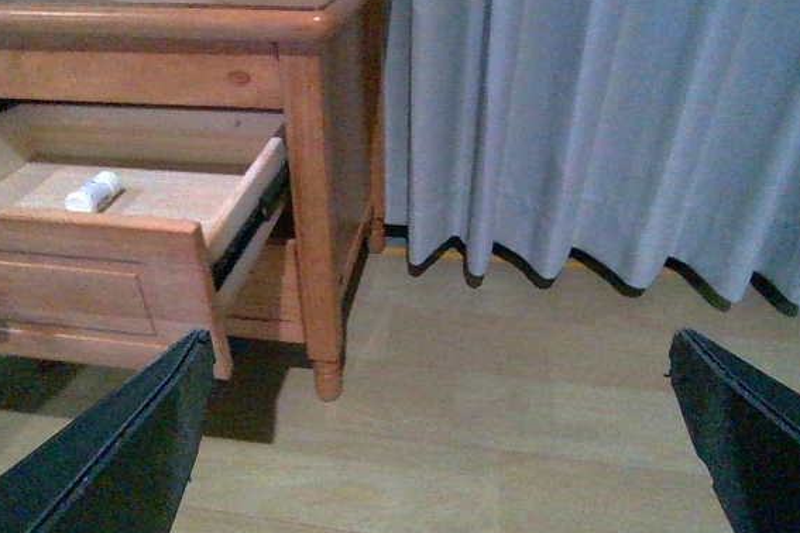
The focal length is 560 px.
Input: Work out how far left or right the nightstand at pixel (315,64) is from the claw. (in inches) Number only. Count right as positive.
Output: -3.1
Input: Is the nightstand at pixel (315,64) still farther away than 40 in along the line the tool tip is pointing?
Output: No
